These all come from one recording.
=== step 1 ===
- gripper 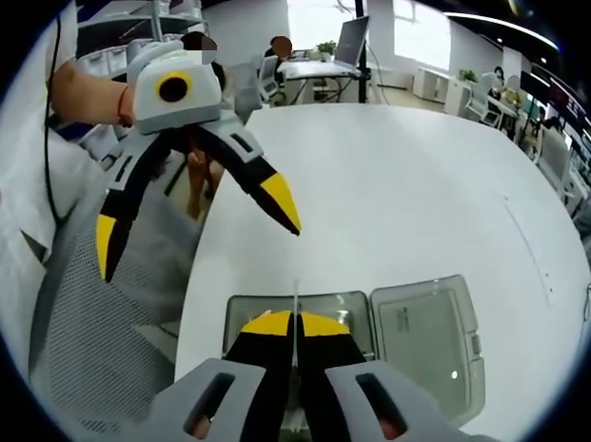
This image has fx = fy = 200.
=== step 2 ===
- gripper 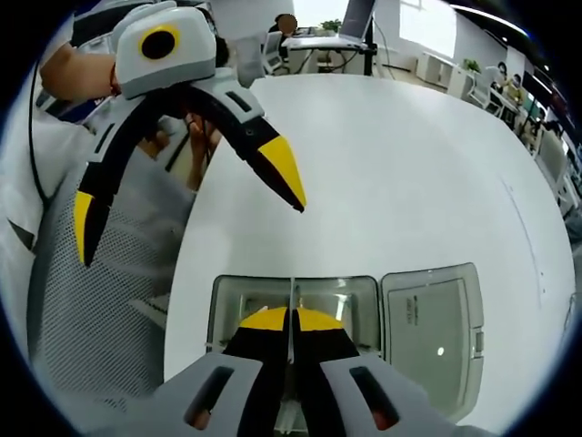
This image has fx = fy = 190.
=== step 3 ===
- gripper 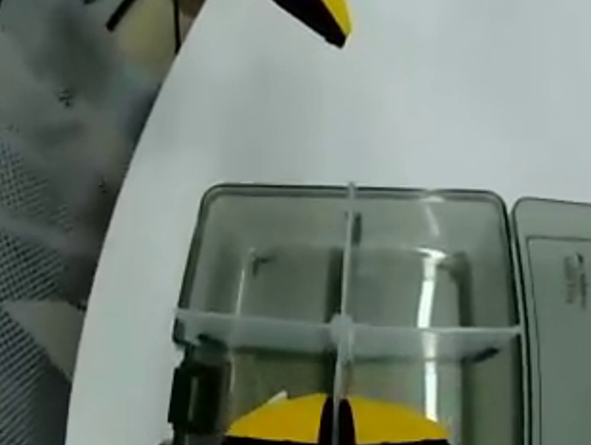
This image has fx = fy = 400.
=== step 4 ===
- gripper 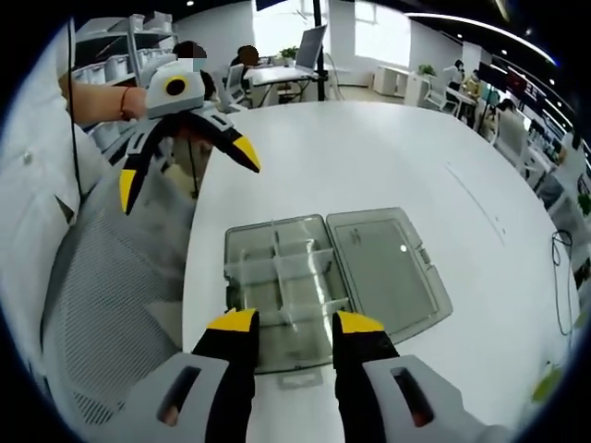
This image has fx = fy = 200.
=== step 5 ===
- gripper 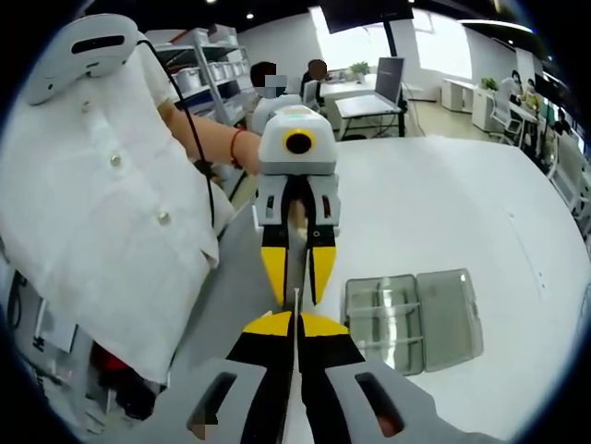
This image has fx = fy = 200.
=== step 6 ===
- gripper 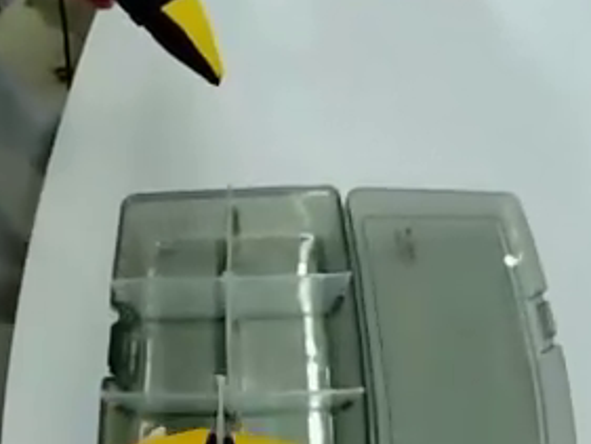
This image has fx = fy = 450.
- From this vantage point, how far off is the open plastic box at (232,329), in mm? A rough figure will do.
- 238 mm.
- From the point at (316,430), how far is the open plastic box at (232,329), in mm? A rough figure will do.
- 72 mm.
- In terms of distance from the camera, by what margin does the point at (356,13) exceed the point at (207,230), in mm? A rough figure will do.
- 148 mm.
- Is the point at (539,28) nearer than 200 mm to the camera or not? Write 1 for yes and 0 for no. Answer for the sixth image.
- 0
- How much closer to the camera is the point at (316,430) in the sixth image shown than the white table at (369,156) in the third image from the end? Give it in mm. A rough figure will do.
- 176 mm.
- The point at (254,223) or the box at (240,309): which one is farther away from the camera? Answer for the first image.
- The point at (254,223).
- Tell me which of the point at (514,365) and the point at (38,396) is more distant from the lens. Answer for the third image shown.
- The point at (38,396).
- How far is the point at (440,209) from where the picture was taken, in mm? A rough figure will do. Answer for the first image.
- 256 mm.
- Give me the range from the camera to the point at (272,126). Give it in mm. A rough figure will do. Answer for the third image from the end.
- 512 mm.
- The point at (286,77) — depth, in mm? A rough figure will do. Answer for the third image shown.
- 251 mm.
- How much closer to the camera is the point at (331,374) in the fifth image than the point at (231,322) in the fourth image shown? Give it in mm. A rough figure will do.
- 39 mm.
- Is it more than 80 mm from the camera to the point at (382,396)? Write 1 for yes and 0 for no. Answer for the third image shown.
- 1
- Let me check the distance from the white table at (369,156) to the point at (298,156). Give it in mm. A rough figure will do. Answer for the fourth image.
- 156 mm.
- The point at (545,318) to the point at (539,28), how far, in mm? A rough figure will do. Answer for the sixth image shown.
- 376 mm.
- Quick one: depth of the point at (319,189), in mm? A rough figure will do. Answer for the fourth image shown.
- 327 mm.
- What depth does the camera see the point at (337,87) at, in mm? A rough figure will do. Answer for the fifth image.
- 1963 mm.
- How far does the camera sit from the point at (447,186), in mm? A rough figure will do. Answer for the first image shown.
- 287 mm.
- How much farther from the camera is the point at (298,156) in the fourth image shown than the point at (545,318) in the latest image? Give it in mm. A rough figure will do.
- 173 mm.
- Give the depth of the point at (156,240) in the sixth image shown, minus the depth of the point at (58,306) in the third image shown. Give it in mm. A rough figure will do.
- 51 mm.
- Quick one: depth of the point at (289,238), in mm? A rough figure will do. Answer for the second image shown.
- 194 mm.
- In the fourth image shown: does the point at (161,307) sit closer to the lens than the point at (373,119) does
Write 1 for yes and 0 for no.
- 1
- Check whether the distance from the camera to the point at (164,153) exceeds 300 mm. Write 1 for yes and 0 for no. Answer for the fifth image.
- 0
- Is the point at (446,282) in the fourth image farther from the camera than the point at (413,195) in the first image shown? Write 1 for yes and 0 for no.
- 0
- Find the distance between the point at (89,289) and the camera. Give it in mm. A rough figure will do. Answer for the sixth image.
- 245 mm.
